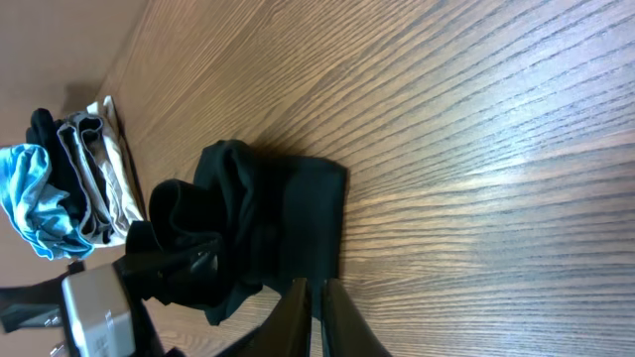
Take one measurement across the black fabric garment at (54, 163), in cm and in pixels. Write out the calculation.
Physical size ≈ 21.4 cm
Edge pixels: (36, 109), (73, 220)
Size in the image = √((73 - 36)² + (220 - 109)²) = 117 px
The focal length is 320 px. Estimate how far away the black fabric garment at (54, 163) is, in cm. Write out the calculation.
Distance = focal length · physical size / size in the image = 320 · 21.4 / 117 = 58.5 cm
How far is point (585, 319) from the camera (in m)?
0.20
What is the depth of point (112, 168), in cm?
61.5
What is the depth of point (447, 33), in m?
0.22
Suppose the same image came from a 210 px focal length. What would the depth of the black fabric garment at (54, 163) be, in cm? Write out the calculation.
Distance = focal length · physical size / size in the image = 210 · 21.4 / 117 = 38.4 cm
